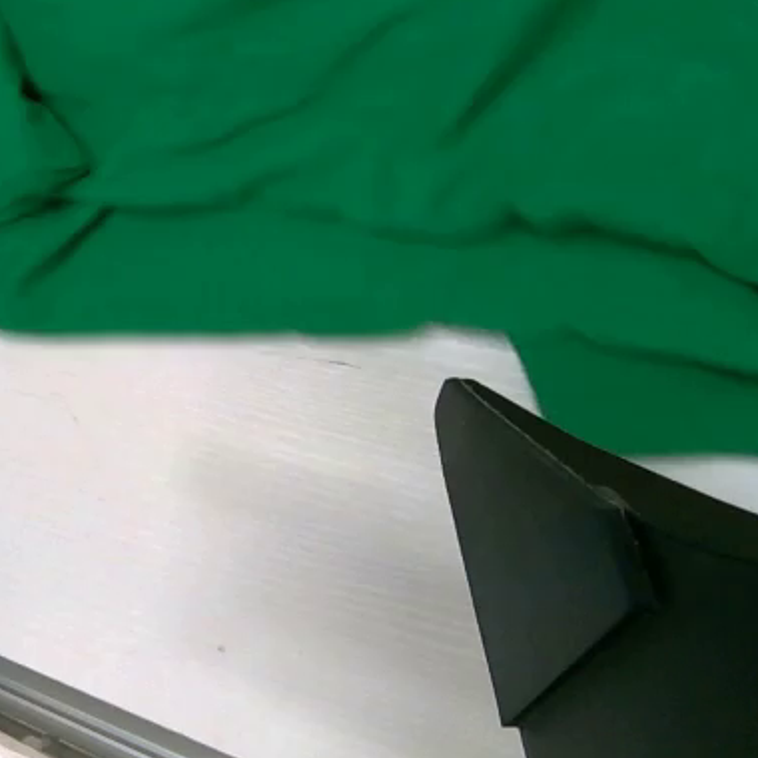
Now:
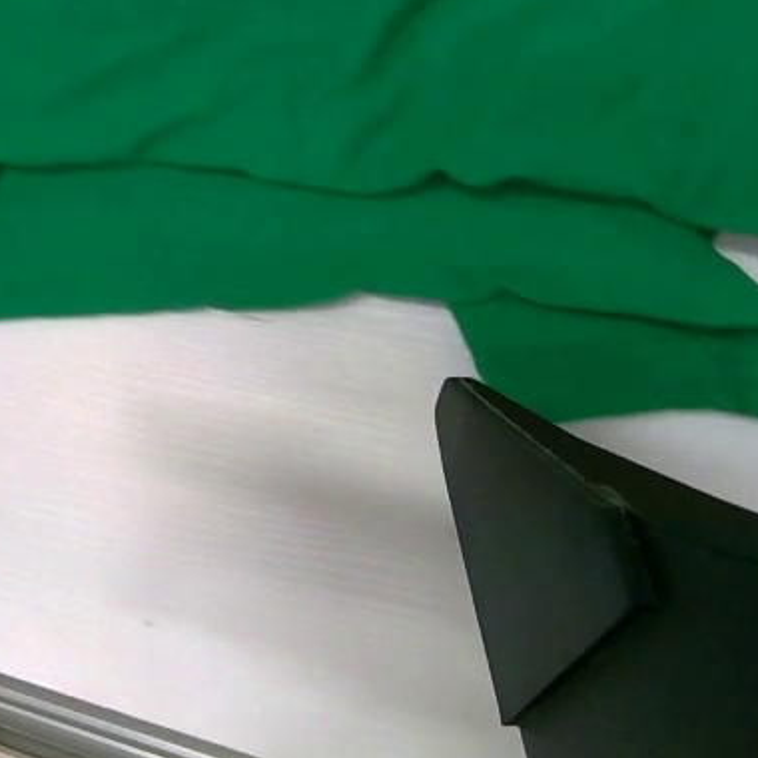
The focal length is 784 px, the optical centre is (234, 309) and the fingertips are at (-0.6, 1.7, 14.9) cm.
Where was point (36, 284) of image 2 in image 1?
[140, 310]
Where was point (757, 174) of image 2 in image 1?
out of view
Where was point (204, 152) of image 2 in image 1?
[305, 197]
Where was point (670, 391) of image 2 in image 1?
[723, 437]
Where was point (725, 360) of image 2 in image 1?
out of view
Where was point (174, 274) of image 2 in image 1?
[264, 302]
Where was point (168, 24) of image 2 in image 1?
[279, 89]
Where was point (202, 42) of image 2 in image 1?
[309, 104]
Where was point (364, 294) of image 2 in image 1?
[436, 326]
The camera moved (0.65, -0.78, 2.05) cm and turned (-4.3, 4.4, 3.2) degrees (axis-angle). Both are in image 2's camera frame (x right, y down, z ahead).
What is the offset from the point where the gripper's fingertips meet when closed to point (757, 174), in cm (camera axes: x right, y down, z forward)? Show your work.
Same point in image 1: out of view, so can't triangulate
Estimated depth ≈ 18.5 cm
Right of the camera ≈ 12.5 cm
Down from the camera ≈ -3.2 cm
Offset = (right, down, depth) − fingertips = (12.5, -3.2, 18.5) − (-0.6, 1.7, 14.9) = (13.1, -4.9, 3.6) cm
Would the fingertips close on that exact spot? no
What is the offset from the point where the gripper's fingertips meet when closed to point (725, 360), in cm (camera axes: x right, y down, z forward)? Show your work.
Same point in image 1: out of view, so can't triangulate
Estimated depth ≈ 19.6 cm
Right of the camera = (x − centre x) × depth / focal length = (725 − 234) × 19.6 / 784 = 12.3 cm
Down from the camera = (y − centre y) × depth / focal length = (360 − 309) × 19.6 / 784 = 1.3 cm
Offset = (right, down, depth) − fingertips = (12.3, 1.3, 19.6) − (-0.6, 1.7, 14.9) = (12.9, -0.4, 4.7) cm
Would the fingertips close on that exact spot? no
